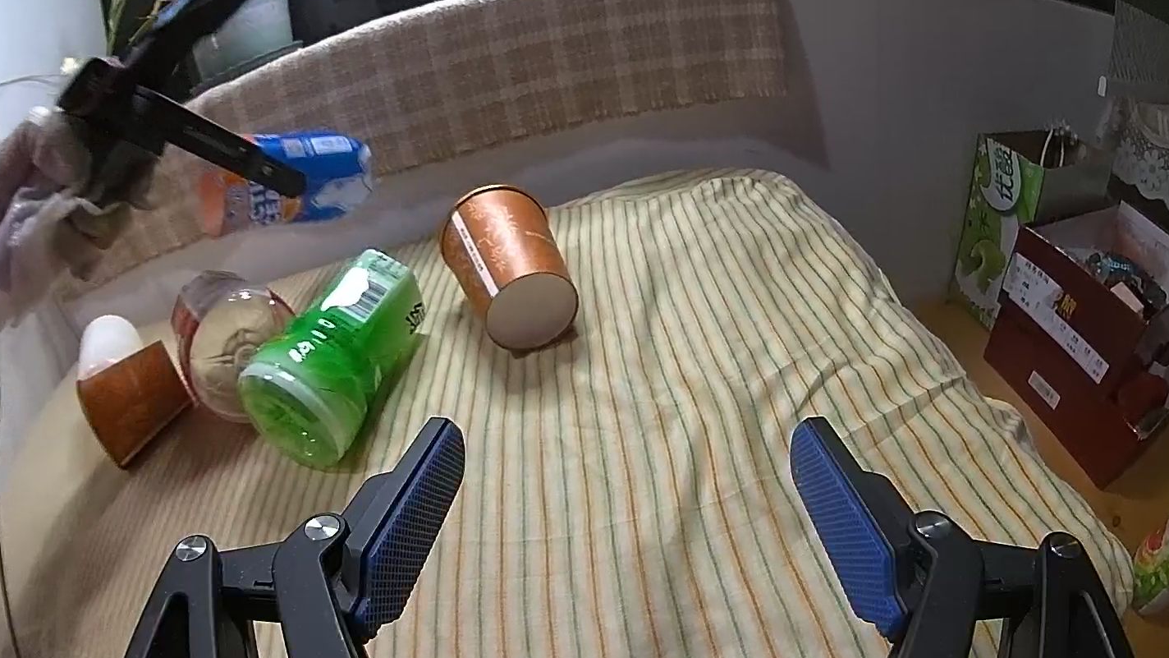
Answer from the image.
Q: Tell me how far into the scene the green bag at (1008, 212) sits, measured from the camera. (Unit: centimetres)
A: about 47.1 cm
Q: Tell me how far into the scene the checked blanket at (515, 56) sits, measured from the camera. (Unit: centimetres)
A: about 36.3 cm
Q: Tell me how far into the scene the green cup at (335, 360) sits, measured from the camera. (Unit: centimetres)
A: about 20.7 cm
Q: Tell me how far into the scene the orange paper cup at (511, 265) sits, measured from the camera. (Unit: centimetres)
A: about 24.7 cm
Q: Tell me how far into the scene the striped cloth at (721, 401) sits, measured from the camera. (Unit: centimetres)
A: about 21.9 cm
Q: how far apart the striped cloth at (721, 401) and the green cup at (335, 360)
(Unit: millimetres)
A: about 180 mm
